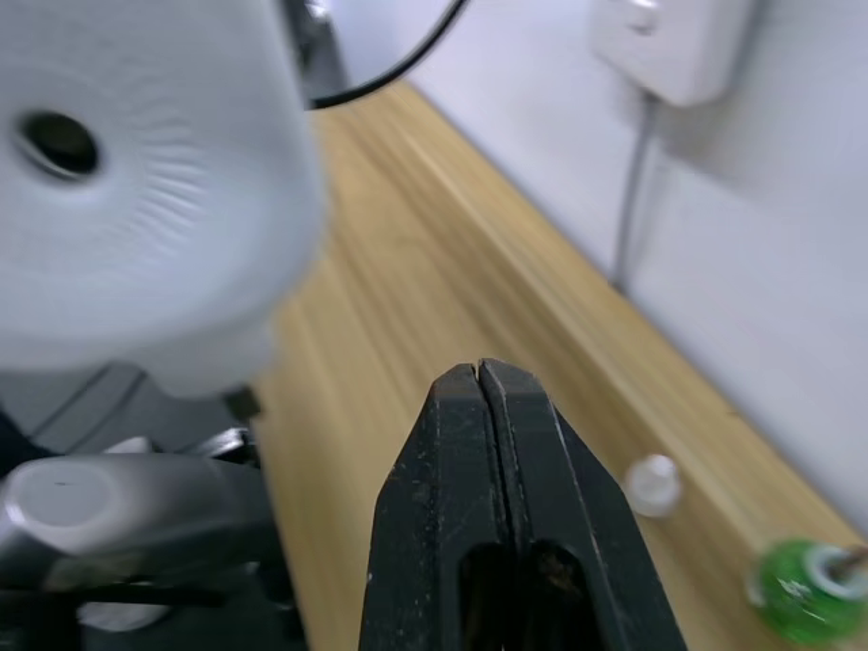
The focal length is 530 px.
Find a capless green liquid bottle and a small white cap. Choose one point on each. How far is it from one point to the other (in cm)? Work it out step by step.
Capless green liquid bottle: at (807, 590), depth: about 25.1 cm
Small white cap: at (654, 486), depth: about 31.9 cm
Gap across the image: about 5.5 cm
Depth gap = 31.9 - 25.1 = 6.8 cm
Straight-line distance = sqrt(gap across the image^2 + depth gap^2) = sqrt(5.5^2 + 6.8^2) = 8.7 cm
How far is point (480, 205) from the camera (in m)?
0.518
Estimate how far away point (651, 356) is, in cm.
38.9
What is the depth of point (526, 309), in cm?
42.8
